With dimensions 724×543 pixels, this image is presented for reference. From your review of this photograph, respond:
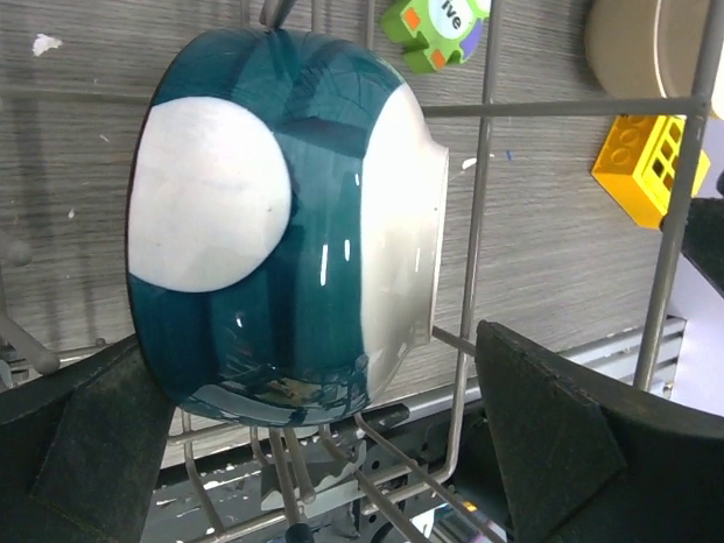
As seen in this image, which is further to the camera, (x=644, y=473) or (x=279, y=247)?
(x=279, y=247)

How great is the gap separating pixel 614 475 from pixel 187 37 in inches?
8.38

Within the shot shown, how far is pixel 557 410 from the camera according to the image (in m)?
0.10

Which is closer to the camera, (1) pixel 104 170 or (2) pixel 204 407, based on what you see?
(2) pixel 204 407

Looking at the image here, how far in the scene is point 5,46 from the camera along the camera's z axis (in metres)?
0.17

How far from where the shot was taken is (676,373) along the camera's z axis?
55.6cm

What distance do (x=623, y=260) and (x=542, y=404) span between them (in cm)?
38.4

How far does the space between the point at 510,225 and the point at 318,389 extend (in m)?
0.27

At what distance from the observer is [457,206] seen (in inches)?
12.47

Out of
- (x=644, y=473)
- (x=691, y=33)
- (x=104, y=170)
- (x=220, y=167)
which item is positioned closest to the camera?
(x=644, y=473)

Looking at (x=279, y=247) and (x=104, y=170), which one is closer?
(x=279, y=247)

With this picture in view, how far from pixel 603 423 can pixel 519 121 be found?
0.28 m

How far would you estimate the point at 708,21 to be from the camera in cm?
12.1

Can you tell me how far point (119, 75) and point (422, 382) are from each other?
0.25 metres

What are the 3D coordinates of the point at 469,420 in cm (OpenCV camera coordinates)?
(7.4, 10.3, 35.0)

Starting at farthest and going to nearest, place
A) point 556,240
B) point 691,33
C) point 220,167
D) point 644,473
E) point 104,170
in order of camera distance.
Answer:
point 556,240
point 691,33
point 104,170
point 220,167
point 644,473

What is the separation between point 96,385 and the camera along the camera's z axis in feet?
0.32

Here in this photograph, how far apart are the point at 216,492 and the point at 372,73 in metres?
0.24

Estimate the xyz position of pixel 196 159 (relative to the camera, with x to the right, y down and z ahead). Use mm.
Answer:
(-31, -21, 94)

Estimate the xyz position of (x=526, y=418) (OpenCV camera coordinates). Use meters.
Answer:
(0.038, 0.034, 0.118)

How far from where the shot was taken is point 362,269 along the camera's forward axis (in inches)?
4.04

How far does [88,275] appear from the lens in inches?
8.07

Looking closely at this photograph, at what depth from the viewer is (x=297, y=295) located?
9.9 centimetres
